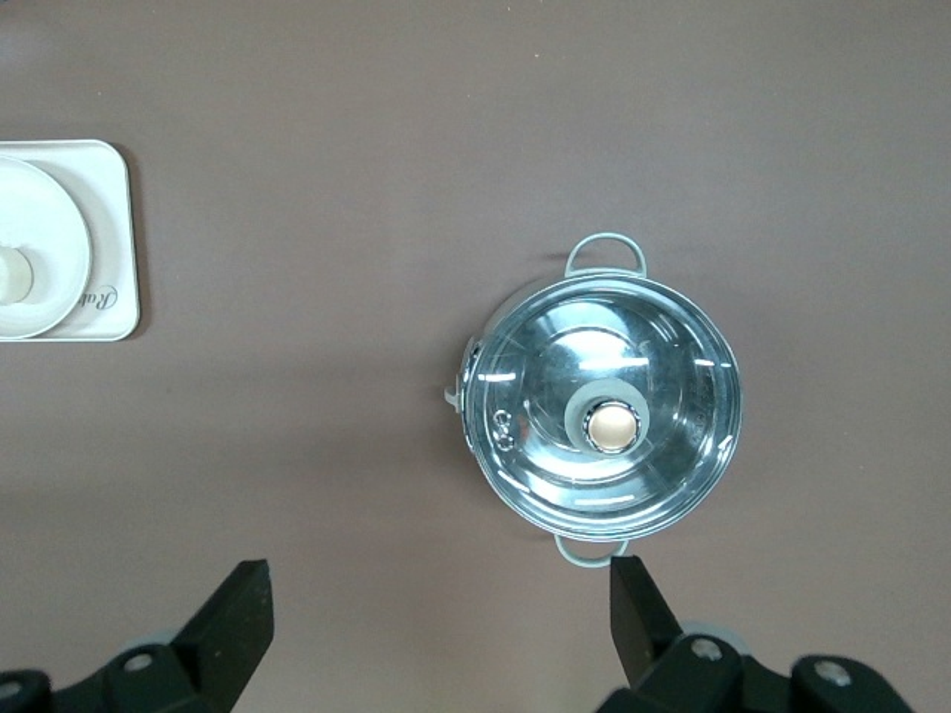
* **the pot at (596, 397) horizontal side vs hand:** right
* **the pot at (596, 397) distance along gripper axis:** 305 millimetres
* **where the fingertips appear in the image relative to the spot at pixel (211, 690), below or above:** above
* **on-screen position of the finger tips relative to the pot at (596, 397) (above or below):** below
